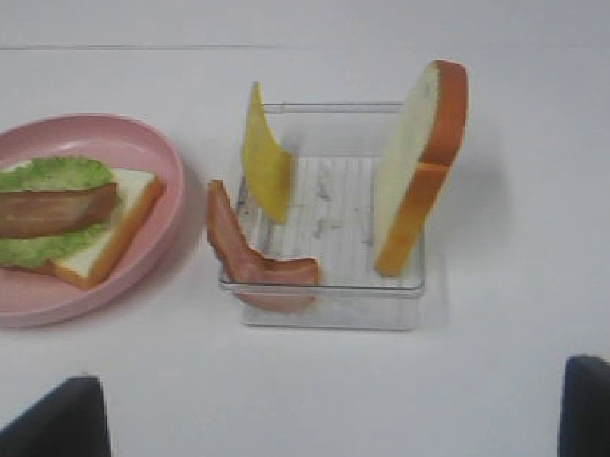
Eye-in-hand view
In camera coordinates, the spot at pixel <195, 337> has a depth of 50 centimeters.
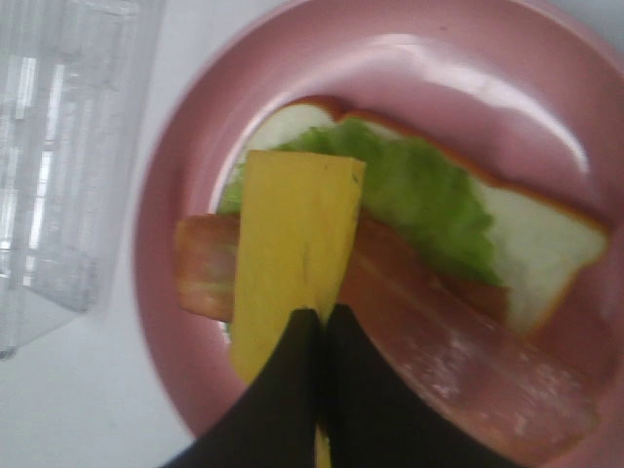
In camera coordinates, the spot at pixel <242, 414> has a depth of 7 centimeters.
